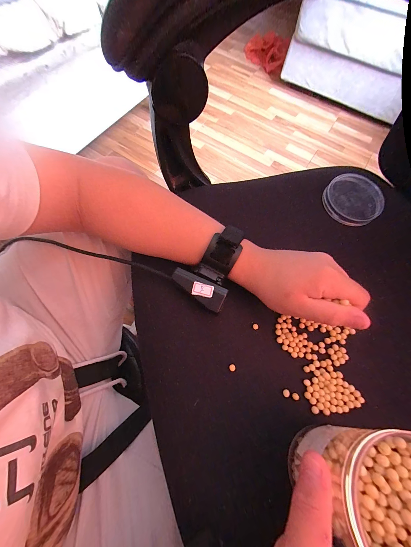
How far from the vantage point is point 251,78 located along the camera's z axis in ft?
4.501

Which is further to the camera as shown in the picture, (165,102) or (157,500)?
(157,500)

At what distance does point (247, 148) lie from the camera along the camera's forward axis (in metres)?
1.072

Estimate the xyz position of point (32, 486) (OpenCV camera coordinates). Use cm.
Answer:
(-12.7, 15.6, 15.3)

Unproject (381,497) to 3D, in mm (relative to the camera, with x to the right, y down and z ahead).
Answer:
(117, 150, 140)

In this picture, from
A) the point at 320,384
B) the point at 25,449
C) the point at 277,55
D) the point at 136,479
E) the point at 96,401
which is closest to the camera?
the point at 25,449

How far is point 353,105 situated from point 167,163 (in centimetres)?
138.2

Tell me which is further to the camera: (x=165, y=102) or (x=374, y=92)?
(x=374, y=92)

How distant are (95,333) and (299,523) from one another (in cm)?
33.5

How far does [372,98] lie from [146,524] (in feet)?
5.585

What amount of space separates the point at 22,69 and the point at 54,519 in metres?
0.881

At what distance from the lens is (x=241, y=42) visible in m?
1.561

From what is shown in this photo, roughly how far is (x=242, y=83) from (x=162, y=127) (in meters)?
1.572

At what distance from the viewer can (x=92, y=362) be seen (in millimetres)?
341

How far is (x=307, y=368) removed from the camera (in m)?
0.248

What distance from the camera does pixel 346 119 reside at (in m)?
1.123

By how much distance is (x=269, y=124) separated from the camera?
1.155 m

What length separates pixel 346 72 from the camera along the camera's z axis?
1.019 m

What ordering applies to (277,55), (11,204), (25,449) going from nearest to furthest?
(25,449) → (11,204) → (277,55)

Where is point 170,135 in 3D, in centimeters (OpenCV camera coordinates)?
(-4.5, -18.0, 27.3)

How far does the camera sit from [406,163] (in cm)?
33.7

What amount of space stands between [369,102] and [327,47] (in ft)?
1.177

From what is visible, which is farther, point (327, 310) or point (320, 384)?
point (320, 384)
